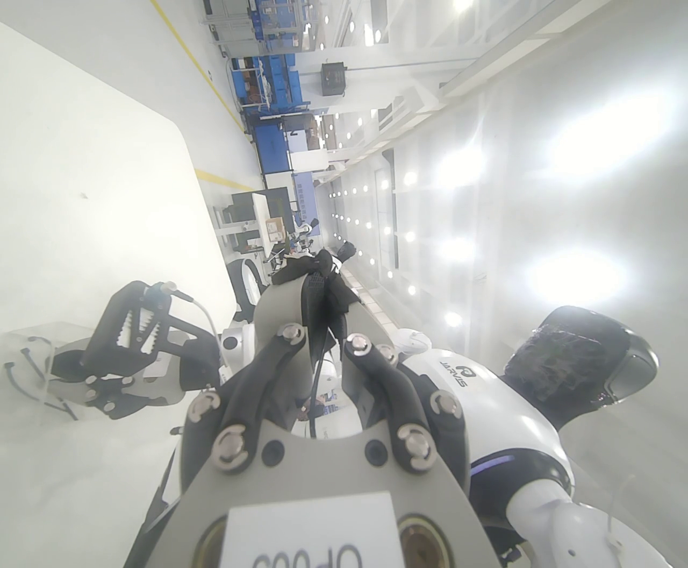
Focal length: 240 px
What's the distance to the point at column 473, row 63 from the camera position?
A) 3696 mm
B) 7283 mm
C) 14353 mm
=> A)
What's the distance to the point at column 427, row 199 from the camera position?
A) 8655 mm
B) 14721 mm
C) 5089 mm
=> C)
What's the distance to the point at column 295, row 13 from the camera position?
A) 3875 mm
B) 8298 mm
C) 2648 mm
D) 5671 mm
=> A)
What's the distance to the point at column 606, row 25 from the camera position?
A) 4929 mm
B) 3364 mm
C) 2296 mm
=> C)
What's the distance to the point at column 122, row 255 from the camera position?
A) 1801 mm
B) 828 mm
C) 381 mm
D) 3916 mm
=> C)
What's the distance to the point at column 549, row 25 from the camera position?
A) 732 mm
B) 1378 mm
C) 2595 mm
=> C)
